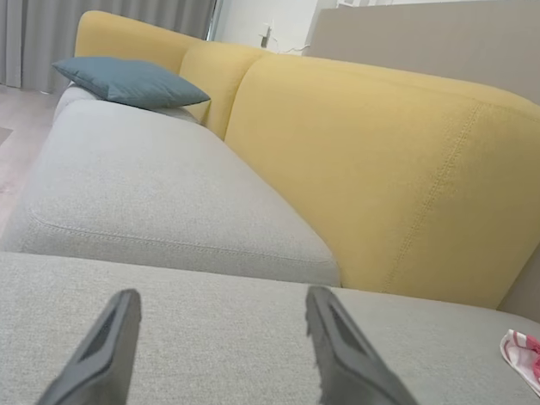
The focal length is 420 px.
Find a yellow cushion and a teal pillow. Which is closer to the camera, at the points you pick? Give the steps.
Yellow cushion: pixel (417, 162), depth ≈ 68.1 cm
Teal pillow: pixel (135, 83), depth ≈ 159.8 cm
Comparison: 68.1 < 159.8
Closer: yellow cushion
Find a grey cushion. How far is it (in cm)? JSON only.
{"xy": [142, 193], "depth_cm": 70.4}
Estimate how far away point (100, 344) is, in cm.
9.2
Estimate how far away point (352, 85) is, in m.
0.911
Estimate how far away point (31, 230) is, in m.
0.596
